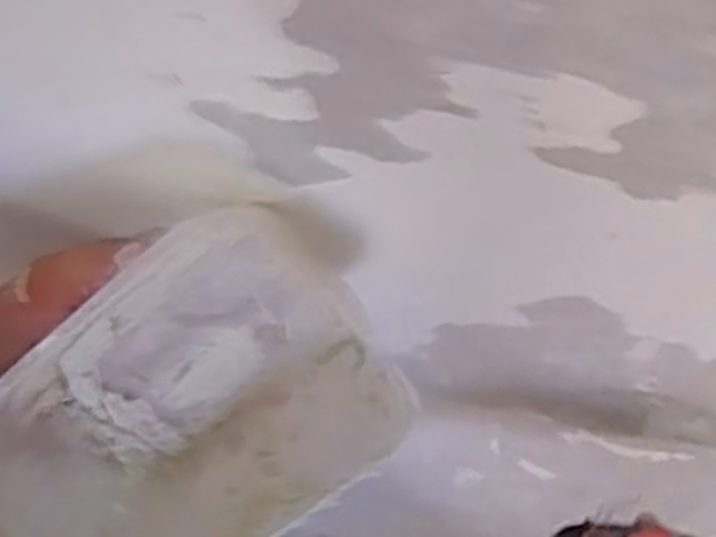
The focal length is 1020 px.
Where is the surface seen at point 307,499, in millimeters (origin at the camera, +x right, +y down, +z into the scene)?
(-20, 90, 397)

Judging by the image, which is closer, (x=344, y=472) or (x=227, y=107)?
(x=227, y=107)

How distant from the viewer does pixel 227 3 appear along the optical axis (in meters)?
0.299

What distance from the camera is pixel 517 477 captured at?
76.3cm

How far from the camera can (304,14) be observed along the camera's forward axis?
0.970 feet

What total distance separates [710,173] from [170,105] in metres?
0.184

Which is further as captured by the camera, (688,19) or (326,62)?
(326,62)

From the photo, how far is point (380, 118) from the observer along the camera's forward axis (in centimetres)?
33.9

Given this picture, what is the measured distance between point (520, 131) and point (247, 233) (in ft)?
0.451

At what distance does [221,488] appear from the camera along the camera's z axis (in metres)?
0.441

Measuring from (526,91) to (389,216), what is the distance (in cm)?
11.0

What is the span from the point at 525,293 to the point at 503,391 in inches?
5.66

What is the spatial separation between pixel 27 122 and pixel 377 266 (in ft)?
0.511

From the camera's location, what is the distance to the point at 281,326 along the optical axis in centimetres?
44.2

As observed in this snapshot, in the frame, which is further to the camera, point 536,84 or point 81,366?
point 81,366

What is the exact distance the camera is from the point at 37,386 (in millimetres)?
450

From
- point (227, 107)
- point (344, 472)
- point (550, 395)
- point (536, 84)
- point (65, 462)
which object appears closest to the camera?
point (536, 84)

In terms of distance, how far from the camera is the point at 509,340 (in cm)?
50.7

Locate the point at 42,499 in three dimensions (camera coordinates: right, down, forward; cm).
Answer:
(-13.2, 9.7, 42.5)

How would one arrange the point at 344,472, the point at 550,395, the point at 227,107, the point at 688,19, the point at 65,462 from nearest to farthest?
the point at 688,19
the point at 227,107
the point at 344,472
the point at 65,462
the point at 550,395

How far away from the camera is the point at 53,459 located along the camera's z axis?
440 millimetres

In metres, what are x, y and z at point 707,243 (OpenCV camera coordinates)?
(0.128, -0.009, 0.373)

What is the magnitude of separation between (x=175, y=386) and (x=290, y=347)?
0.057 m
